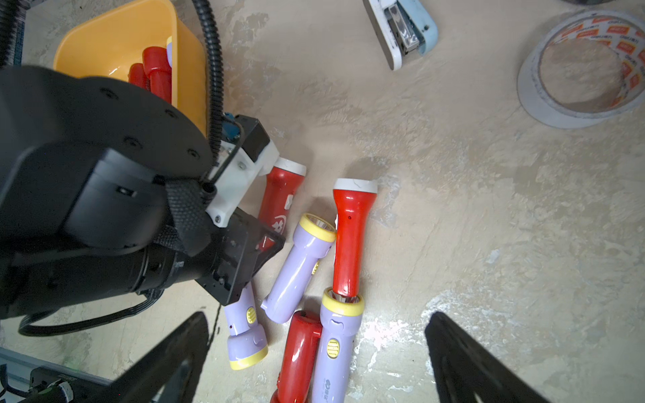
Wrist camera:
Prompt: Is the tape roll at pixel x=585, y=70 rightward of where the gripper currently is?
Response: yes

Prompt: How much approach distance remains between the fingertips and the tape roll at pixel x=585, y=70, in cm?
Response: 18.8 centimeters

